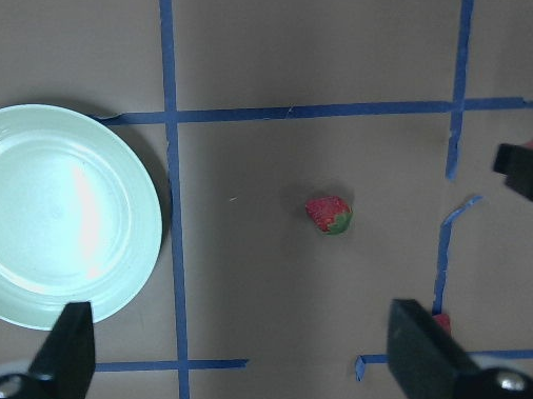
Q1. Would shifting the gripper slightly leftward, as seen by the camera, bring it nearer to the strawberry at (330, 212)?
A1. no

Q2. In a selfie-style mirrored version of this photo, is the plate at (44, 212) on the left side?
A2. no

